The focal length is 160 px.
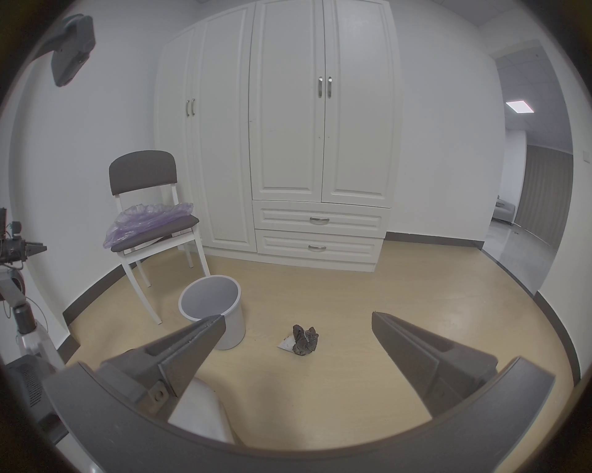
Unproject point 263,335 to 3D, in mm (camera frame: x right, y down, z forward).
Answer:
(-139, 416, 609)

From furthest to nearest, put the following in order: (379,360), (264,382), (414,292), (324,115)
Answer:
(414,292) → (324,115) → (379,360) → (264,382)

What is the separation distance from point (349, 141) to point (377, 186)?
0.275 metres

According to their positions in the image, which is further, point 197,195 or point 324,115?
point 197,195

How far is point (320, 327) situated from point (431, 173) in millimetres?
1536

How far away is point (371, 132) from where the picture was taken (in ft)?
2.163

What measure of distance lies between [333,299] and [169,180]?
1136mm

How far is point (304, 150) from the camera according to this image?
753 mm

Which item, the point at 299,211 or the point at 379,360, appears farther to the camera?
the point at 299,211

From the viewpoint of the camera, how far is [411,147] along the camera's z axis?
3.493ft

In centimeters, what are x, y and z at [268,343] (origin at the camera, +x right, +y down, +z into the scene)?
(-11.1, 43.2, 57.3)

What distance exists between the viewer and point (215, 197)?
93.9cm

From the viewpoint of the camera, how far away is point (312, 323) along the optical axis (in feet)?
2.201

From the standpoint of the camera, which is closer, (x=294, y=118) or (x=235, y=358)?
(x=235, y=358)

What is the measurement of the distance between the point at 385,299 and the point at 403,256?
0.600 meters

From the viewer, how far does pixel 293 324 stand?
2.178 ft

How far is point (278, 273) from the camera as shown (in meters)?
1.003

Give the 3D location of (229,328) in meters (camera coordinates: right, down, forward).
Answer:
(-0.229, 0.316, 0.482)

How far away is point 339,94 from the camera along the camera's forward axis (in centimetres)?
60.2

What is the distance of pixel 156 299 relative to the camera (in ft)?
2.318

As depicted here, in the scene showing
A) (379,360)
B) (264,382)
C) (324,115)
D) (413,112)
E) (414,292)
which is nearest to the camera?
(264,382)

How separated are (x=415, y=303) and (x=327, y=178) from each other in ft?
2.786

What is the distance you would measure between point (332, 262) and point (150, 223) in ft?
3.256
